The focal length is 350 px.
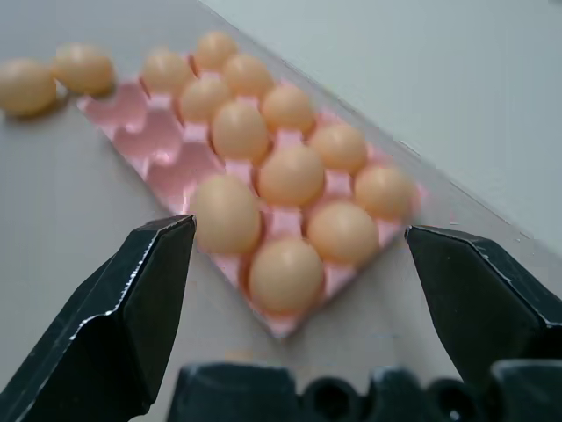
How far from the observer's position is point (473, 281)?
0.235 feet

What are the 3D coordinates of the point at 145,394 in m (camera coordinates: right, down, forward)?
(-0.025, 0.035, 0.065)

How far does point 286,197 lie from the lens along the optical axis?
8.47 inches

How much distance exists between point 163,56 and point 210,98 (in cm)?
6.8

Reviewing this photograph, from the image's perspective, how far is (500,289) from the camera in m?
0.07

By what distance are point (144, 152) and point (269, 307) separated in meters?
0.15

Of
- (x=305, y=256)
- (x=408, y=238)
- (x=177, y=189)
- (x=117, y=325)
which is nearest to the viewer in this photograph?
(x=117, y=325)

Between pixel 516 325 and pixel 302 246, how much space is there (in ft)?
0.41

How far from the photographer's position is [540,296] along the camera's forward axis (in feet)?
0.20

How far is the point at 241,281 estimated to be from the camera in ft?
0.62

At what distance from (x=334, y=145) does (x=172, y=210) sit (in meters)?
0.11

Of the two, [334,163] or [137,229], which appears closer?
[137,229]

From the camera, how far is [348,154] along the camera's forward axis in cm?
23.1

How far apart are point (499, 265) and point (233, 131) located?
0.628ft

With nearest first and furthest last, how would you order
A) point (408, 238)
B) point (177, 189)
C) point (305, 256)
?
point (408, 238), point (305, 256), point (177, 189)

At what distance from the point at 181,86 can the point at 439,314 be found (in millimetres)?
257

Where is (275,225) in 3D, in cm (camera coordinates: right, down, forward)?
(0.0, 1.0, 20.4)

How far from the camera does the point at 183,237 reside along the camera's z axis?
0.303ft

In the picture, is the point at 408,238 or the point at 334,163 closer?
the point at 408,238

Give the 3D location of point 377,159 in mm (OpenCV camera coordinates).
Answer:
(69, -34, 234)

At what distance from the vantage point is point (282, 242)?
187 mm

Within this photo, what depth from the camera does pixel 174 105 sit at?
0.862 ft

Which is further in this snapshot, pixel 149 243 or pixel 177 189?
pixel 177 189
